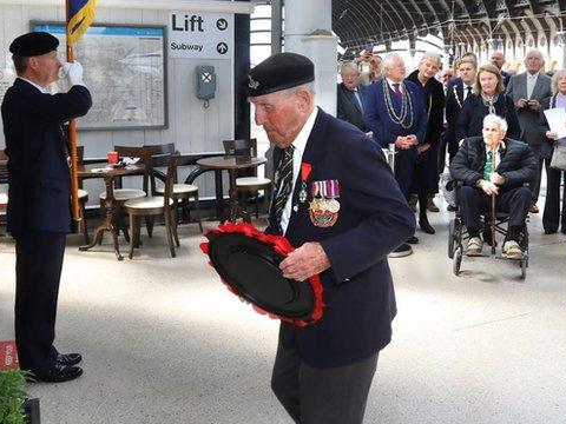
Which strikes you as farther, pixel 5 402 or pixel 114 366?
pixel 114 366

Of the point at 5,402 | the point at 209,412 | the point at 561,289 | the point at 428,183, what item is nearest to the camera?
the point at 5,402

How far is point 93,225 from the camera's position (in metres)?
7.11

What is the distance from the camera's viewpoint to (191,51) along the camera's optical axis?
743 cm

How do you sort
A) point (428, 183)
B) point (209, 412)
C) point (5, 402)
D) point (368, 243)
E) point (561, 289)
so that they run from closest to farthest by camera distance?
point (368, 243) < point (5, 402) < point (209, 412) < point (561, 289) < point (428, 183)

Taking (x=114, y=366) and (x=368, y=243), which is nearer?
(x=368, y=243)

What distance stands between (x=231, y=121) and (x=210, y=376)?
452cm

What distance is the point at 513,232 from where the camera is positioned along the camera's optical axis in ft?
18.1

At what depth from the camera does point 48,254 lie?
344 centimetres

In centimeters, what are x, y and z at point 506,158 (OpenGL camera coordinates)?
(173, 42, -556)

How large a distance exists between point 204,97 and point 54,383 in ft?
14.6

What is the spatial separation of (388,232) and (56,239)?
202cm

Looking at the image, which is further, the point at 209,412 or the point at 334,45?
the point at 334,45

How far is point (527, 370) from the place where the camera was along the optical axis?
12.4ft

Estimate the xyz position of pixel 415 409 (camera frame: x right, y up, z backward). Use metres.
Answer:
(0.61, -0.90, -3.32)

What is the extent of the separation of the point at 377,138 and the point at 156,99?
2.37 metres

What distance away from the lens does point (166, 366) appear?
382 centimetres

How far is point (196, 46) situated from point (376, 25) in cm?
3076

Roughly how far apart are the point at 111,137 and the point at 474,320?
14.0 ft

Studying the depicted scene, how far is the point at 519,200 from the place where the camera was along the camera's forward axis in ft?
18.0

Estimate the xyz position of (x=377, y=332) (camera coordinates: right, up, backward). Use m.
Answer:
(0.27, -0.35, -2.09)

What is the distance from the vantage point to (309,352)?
2059 mm

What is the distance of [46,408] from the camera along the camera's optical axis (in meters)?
3.34
